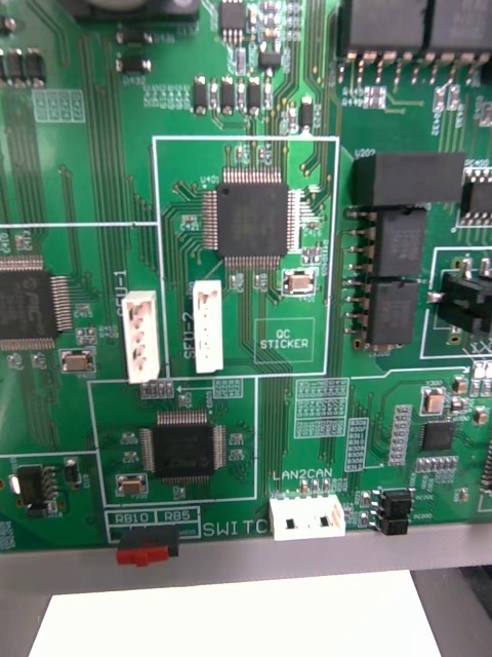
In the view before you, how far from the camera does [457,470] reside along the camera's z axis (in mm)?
73

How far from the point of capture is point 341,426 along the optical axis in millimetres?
68

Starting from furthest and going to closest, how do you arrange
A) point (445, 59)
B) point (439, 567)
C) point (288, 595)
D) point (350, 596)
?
point (350, 596) → point (288, 595) → point (439, 567) → point (445, 59)

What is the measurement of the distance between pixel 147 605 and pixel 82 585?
62 millimetres

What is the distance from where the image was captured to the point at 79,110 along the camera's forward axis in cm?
5.2

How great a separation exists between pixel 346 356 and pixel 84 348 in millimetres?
41

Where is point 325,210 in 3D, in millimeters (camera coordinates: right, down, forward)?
(12, -17, 58)

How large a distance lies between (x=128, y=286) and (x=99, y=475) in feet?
0.11

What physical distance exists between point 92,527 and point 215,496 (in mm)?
23

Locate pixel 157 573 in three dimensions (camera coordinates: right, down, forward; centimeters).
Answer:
(-1.6, 4.6, 7.5)

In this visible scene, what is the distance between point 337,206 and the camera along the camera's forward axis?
0.189 ft

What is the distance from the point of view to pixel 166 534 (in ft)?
0.23

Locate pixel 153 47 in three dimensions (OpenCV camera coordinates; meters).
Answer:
(-0.011, -0.036, 0.050)

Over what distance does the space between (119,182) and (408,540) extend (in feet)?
0.27

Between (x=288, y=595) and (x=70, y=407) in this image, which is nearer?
(x=70, y=407)

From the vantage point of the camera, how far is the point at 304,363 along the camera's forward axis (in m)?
0.06

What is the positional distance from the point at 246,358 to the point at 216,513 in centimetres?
3.0

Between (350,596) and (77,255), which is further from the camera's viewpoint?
(350,596)

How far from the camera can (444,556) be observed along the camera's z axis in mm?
79

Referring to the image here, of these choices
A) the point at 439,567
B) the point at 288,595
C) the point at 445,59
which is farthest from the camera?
the point at 288,595

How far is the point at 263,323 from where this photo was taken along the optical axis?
0.06 meters

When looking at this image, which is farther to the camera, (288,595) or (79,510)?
(288,595)

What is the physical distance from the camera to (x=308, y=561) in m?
0.08
